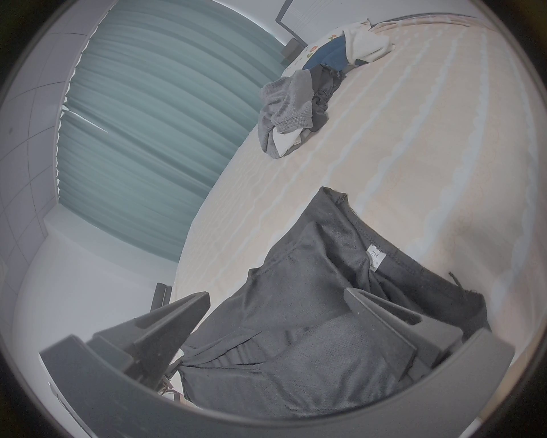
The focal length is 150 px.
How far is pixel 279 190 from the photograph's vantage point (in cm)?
30.8

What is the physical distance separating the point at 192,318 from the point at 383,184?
20.1cm

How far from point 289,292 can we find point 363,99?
0.360 m

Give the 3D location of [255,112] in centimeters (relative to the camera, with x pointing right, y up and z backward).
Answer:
(-17.0, 102.5, -122.6)

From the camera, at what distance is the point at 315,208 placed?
19.2cm

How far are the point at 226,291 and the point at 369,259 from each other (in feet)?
0.973

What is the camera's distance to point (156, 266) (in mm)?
2005

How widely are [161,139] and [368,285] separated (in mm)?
1823

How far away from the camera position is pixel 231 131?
1.297m

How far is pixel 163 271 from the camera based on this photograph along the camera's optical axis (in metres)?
2.045

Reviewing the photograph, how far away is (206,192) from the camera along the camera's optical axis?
1657 mm

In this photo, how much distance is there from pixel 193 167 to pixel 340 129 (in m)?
1.603

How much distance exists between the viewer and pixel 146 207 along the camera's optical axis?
155.4 cm

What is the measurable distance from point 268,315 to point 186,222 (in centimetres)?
204.1

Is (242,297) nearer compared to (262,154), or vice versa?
(242,297)

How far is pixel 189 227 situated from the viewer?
6.273ft

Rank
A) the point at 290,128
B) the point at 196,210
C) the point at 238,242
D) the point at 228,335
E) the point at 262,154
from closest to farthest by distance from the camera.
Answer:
the point at 228,335 → the point at 290,128 → the point at 238,242 → the point at 262,154 → the point at 196,210

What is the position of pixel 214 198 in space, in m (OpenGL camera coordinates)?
(-0.399, 0.139, -0.970)

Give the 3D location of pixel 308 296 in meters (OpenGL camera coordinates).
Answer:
(0.039, -0.086, -0.149)

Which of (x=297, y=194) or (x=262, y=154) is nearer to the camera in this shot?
(x=297, y=194)

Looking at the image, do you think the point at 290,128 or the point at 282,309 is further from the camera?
the point at 290,128

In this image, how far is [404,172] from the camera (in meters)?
0.118

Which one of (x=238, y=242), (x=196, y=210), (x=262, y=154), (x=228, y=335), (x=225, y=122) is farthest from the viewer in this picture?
(x=196, y=210)
